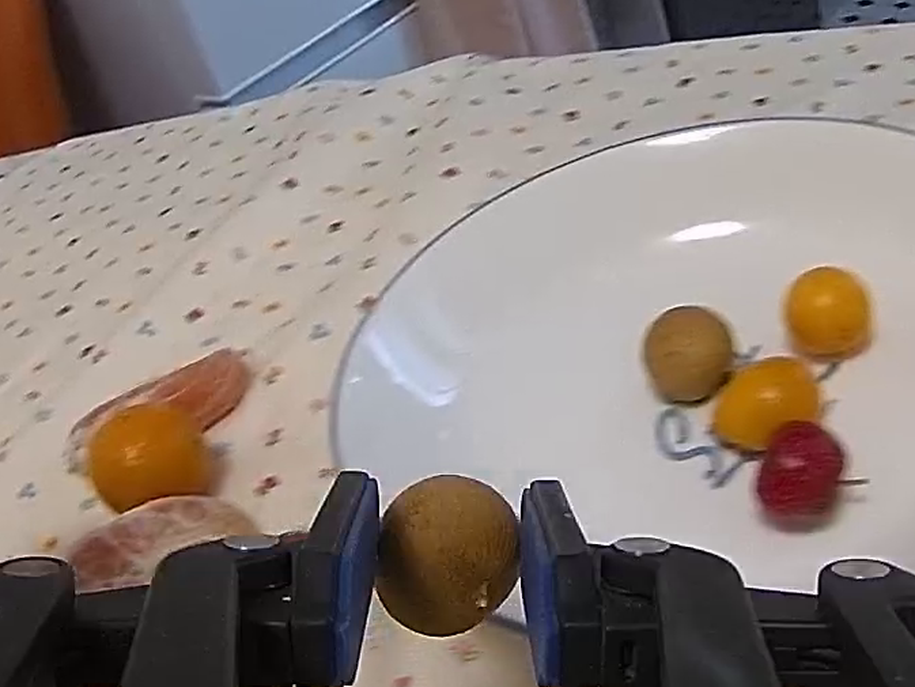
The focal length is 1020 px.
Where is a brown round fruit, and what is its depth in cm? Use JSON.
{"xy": [445, 563], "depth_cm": 12.5}
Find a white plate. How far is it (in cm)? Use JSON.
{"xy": [498, 355], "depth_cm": 30.7}
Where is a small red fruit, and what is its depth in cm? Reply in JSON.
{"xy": [801, 472], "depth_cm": 22.0}
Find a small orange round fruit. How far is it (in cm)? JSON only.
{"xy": [143, 453], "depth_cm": 29.6}
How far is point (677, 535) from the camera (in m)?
0.241
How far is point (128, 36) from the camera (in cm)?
112.3
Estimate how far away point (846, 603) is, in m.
0.082
